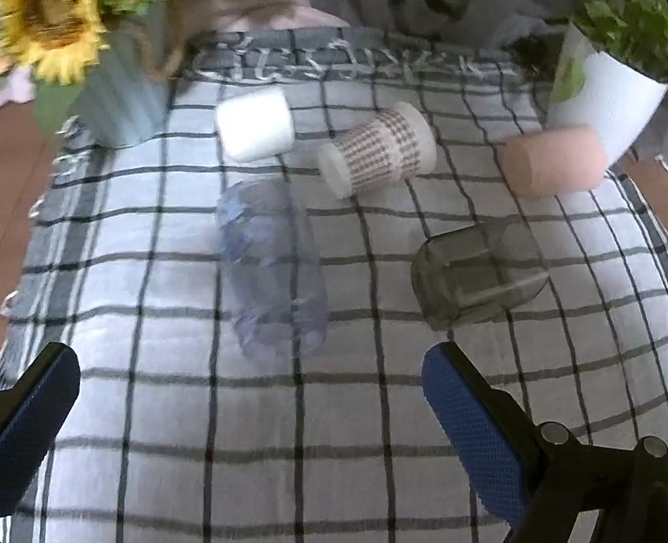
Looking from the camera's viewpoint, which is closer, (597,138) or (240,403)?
(240,403)

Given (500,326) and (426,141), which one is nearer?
(500,326)

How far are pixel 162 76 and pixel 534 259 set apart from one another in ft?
1.30

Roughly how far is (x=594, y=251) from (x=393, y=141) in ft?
0.81

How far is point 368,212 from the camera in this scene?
0.38m

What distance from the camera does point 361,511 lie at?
24.7 centimetres

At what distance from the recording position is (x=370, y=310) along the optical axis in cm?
32.7

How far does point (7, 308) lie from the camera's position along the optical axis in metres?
0.29

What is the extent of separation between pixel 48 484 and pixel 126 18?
1.210 feet

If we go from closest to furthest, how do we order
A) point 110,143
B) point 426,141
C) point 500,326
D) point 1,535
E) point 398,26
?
1. point 1,535
2. point 500,326
3. point 426,141
4. point 110,143
5. point 398,26

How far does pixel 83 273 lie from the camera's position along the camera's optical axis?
312 mm

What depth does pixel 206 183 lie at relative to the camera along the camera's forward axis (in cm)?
38.0

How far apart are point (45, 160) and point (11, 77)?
192 millimetres

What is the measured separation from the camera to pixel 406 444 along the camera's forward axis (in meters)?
0.28

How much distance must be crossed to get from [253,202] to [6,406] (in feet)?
0.77

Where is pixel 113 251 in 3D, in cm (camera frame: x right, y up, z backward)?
(-19.0, 1.4, -32.7)

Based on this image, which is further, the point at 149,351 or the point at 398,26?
the point at 398,26

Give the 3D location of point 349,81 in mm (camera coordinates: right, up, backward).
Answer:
(26, 232, -481)

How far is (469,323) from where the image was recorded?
32.5cm

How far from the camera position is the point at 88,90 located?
31.3cm

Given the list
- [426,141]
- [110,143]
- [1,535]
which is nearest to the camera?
[1,535]

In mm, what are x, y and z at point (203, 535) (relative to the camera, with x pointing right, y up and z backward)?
(-75, -176, -225)

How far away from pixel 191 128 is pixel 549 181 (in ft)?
1.27
